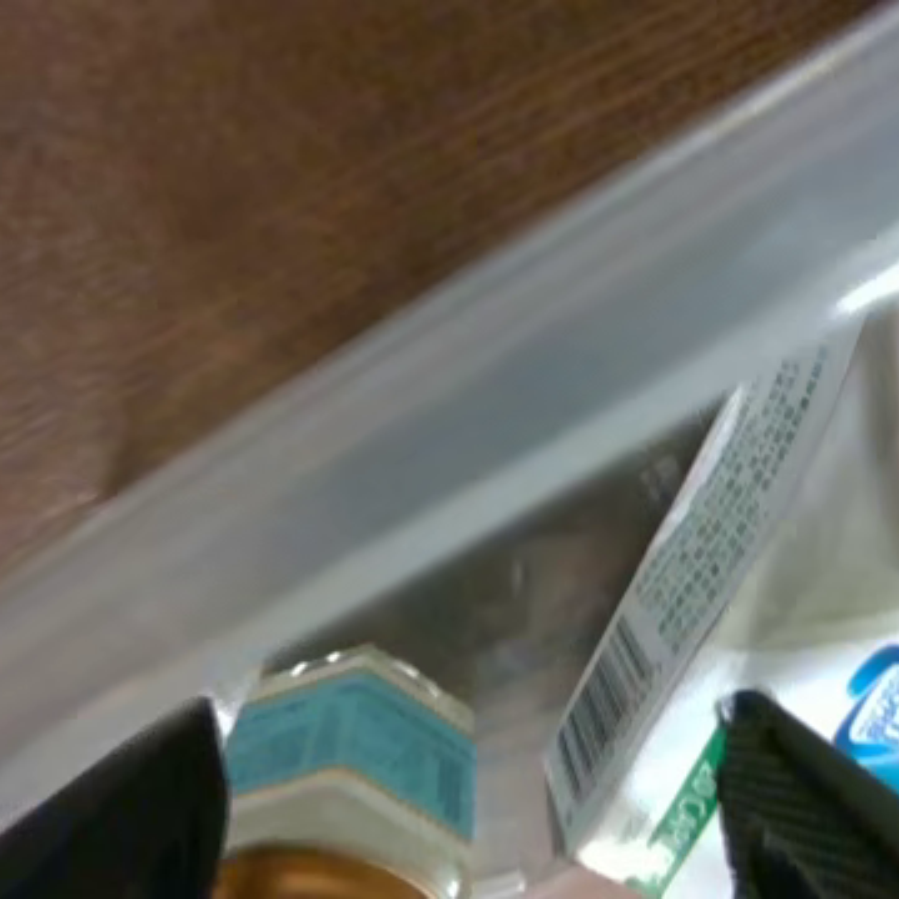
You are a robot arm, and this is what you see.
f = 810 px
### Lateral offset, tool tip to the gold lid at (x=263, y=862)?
2.5 cm left

